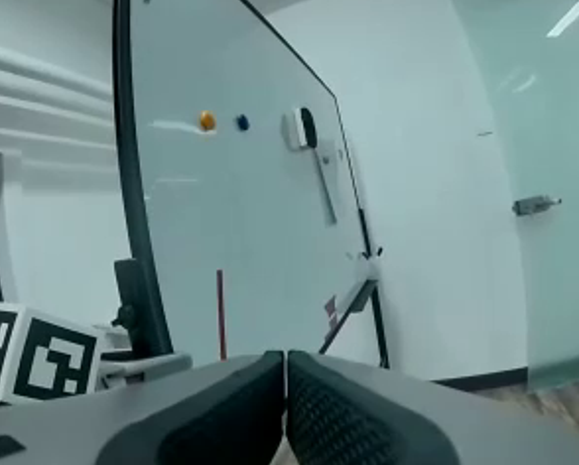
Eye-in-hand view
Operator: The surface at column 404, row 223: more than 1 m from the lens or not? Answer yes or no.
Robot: yes
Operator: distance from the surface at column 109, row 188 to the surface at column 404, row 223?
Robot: In the real scene, the surface at column 109, row 188 and the surface at column 404, row 223 are separated by 1.98 m, point to point.
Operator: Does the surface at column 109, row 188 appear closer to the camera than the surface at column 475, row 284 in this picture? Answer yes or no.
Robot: no
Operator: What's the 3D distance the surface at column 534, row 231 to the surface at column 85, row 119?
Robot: The vector from the surface at column 534, row 231 to the surface at column 85, row 119 has a length of 2.66 m.
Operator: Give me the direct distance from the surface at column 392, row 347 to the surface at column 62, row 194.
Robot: The distance from the surface at column 392, row 347 to the surface at column 62, row 194 is 2.19 m.
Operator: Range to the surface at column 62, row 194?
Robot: The scene depth at the surface at column 62, row 194 is 1.57 m.
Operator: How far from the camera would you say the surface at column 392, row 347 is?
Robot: The distance from the camera to the surface at column 392, row 347 is 1.63 m.
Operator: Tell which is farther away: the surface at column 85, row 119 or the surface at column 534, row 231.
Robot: Of the pair the surface at column 85, row 119 and the surface at column 534, row 231, the one farther out is the surface at column 85, row 119.
